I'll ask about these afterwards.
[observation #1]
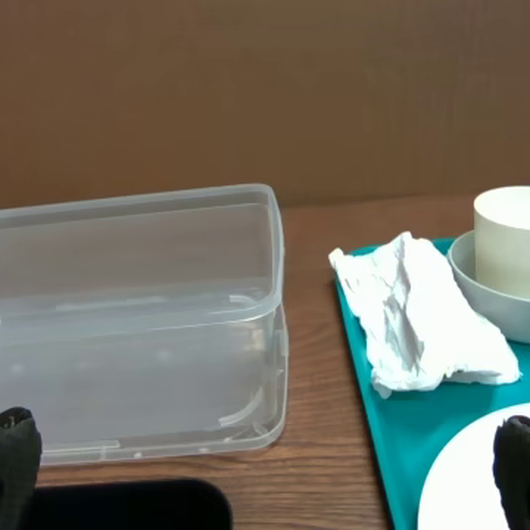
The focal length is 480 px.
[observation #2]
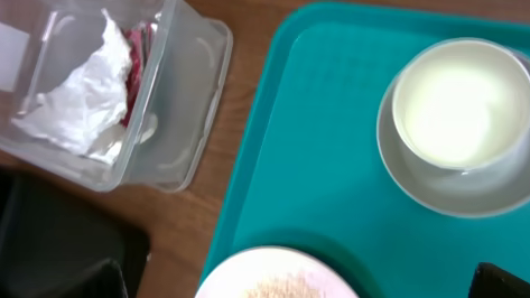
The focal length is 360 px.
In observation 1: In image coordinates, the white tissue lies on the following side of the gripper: right.
